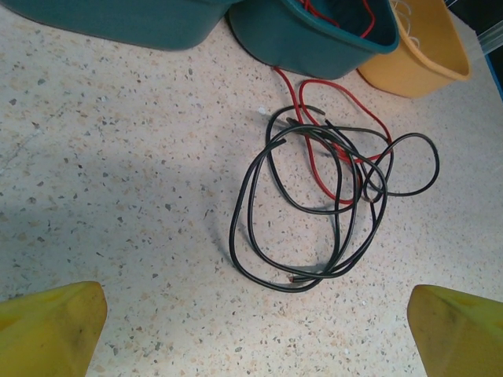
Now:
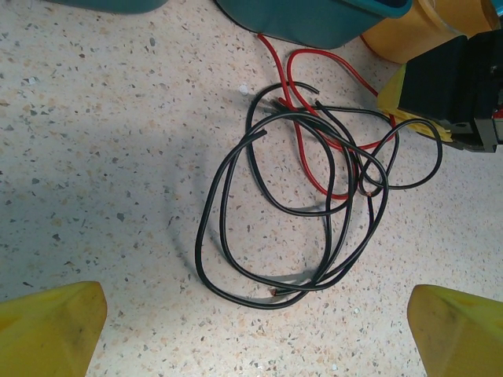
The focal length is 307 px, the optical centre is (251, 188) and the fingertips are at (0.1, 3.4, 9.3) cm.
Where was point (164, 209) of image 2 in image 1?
[201, 203]
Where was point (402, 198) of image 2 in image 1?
[400, 207]
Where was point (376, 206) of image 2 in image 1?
[378, 209]
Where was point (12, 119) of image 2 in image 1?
[89, 127]
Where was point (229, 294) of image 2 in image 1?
[255, 277]
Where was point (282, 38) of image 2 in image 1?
[292, 71]
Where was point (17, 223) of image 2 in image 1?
[92, 206]
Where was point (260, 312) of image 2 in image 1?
[281, 295]
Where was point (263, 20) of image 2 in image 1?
[277, 55]
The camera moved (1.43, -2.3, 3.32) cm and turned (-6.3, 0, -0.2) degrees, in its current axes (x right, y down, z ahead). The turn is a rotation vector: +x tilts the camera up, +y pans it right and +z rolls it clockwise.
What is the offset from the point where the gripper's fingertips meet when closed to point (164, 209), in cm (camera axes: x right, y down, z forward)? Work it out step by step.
Same point in image 1: (201, 203)
Lens distortion: small
With the camera's turn undone = (201, 203) rotated by (6.3, 0, 0.2) degrees = (201, 169)
Parallax in y = 169 - 209 = -40 px
Pixels from centre = 169 - 188 = -19 px
Depth = (focal length * move down - pixels from centre * move ahead) / parallax = (307 * (-2.3) - (-19) * 3.32) / (-40) = (-706.1 - (-63.08)) / (-40) = -643.02 / (-40) = 16.1 cm
Right of the camera = (x - centre x) * depth / focal length = (164 - 251) * 16.1 / 307 = -4.6 cm
Down from the camera = (y - centre y) * depth / focal length = (209 - 188) * 16.1 / 307 = 1.1 cm
Offset = (right, down, depth) - fingertips = (-4.6, 1.1, 16.1) - (0.1, 3.4, 9.3) = (-4.7, -2.3, 6.8) cm
Would the fingertips close on that exact spot? no
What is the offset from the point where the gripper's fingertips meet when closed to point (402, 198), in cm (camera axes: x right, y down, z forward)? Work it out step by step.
Same point in image 1: (400, 207)
Lens distortion: small
With the camera's turn undone = (400, 207) rotated by (6.3, 0, 0.2) degrees = (400, 174)
Parallax in y = 174 - 198 = -24 px
Pixels from centre = 174 - 188 = -14 px
Depth = (focal length * move down - pixels from centre * move ahead) / parallax = (307 * (-2.3) - (-14) * 3.32) / (-24) = (-706.1 - (-46.48)) / (-24) = -659.62 / (-24) = 27.5 cm
Right of the camera ~ 13.7 cm
Down from the camera ~ 0.9 cm
Offset = (right, down, depth) - fingertips = (13.7, 0.9, 27.5) - (0.1, 3.4, 9.3) = (13.6, -2.5, 18.2) cm
Would the fingertips close on that exact spot? no
